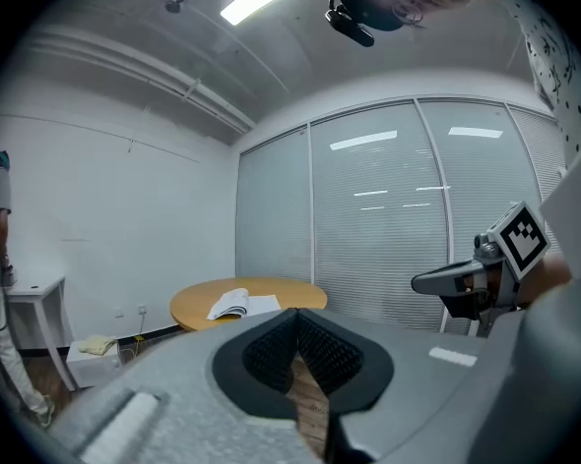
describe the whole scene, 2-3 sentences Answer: A dark two-fingered gripper is in the foreground, with a grey surface around it and another handheld device with a black-and-white square marker on the right. Behind it is a round wooden table with open papers on it, in front of tall glass panels with blinds. A person stands at the left edge near a white table, and part of another person shows at the top right.
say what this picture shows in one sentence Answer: A wide-angle gripper view of a white-walled room with a round wooden table, glass panels with blinds behind them, and people partly visible at the edges.
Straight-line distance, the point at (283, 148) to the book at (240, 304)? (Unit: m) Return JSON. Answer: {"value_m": 1.69}
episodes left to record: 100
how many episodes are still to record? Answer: There are 100 episodes left to record.
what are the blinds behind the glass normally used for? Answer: Blocking light and giving privacy
